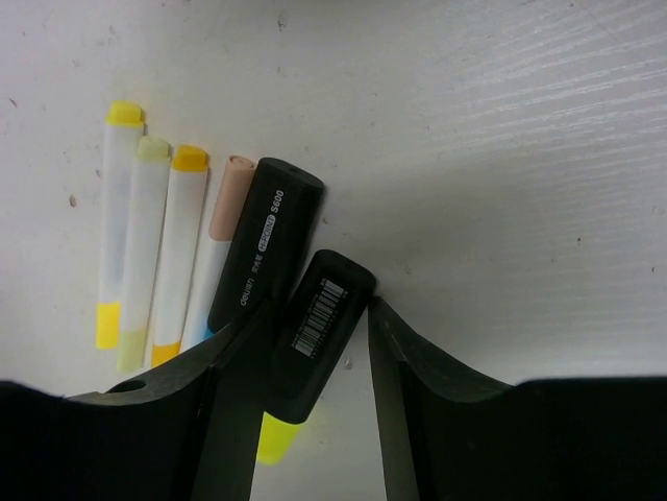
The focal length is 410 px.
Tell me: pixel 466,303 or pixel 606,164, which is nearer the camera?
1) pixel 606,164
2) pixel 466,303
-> 1
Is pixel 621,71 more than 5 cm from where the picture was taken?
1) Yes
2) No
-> 1
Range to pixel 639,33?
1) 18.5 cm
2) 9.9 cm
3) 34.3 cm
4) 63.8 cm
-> 2
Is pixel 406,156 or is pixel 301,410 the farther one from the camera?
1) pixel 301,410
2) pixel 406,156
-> 1
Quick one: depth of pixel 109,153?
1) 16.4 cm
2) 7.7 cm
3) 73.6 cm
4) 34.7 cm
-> 1
